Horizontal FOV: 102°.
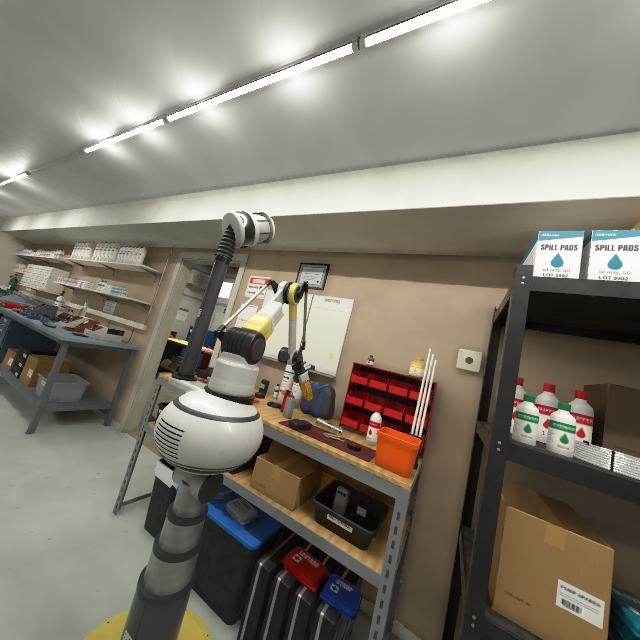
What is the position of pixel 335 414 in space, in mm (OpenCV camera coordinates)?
(108, 657, 1785)

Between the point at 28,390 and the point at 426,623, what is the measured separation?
392.9cm

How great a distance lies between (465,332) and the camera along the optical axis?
1.55 m

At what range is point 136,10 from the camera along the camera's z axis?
102.4cm

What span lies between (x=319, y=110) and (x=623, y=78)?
1.11 m

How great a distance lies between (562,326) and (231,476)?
190.9 cm

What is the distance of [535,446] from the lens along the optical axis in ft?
2.99

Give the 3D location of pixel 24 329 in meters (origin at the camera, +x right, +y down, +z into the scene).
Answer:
(-3.975, 0.128, 3.455)

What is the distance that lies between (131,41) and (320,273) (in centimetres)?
154.3

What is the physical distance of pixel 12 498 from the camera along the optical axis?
158.6cm

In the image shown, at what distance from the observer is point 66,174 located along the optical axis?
2.61 m

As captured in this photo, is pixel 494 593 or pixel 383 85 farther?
pixel 383 85

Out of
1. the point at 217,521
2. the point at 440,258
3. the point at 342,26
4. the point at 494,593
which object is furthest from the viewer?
the point at 440,258

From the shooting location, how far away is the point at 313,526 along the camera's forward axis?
3.727 ft

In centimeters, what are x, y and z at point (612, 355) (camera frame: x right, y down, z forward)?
(142.3, 17.3, 124.9)

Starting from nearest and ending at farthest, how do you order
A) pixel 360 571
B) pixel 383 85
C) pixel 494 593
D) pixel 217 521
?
pixel 494 593 → pixel 360 571 → pixel 383 85 → pixel 217 521

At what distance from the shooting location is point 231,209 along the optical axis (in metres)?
2.01

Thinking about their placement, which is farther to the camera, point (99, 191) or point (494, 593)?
point (99, 191)

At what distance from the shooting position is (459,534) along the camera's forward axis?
129.0cm

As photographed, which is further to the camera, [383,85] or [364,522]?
[364,522]

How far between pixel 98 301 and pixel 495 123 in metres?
4.81

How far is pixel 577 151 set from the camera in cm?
106.8

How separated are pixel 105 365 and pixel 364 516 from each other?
3.57 m
